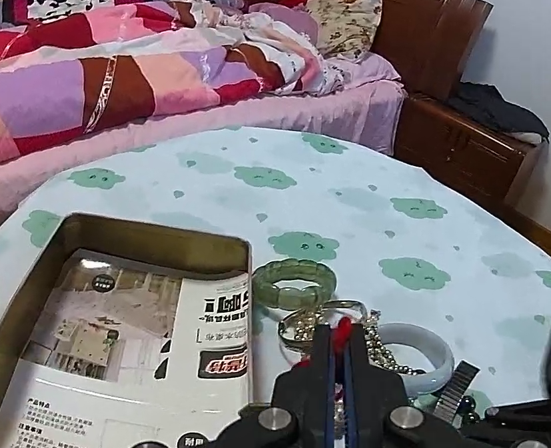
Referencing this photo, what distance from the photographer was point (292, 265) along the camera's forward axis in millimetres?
336

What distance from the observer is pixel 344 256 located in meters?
0.378

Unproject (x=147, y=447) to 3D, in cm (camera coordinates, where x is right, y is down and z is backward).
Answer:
(-2.6, 4.3, -6.9)

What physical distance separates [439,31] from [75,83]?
137.3 centimetres

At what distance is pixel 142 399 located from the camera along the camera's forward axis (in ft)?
0.733

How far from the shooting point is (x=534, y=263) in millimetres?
397

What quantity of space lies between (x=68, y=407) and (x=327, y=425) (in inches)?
7.64

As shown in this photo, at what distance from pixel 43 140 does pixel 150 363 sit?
67.1 cm

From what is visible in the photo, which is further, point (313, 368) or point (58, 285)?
point (58, 285)

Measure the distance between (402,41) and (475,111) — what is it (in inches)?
17.47

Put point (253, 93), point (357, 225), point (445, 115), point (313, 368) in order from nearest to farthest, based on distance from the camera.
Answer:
point (313, 368)
point (357, 225)
point (253, 93)
point (445, 115)

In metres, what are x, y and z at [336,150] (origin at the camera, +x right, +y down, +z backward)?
(0.082, -0.100, -0.548)

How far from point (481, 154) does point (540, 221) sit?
566 millimetres

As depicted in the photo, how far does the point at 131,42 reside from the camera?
102.4 cm

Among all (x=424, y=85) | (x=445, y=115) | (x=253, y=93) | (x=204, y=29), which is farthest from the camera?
(x=424, y=85)

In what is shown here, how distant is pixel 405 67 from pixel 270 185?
140.0cm

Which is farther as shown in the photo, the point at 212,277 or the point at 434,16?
the point at 434,16

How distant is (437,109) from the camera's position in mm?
1450

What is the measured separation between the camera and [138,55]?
97.3cm

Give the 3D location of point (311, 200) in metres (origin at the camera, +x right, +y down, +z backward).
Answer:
(0.039, -0.026, -0.447)

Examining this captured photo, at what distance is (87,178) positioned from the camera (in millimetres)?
406

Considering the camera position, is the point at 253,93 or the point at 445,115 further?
the point at 445,115

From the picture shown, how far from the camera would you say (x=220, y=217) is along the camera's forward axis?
399mm
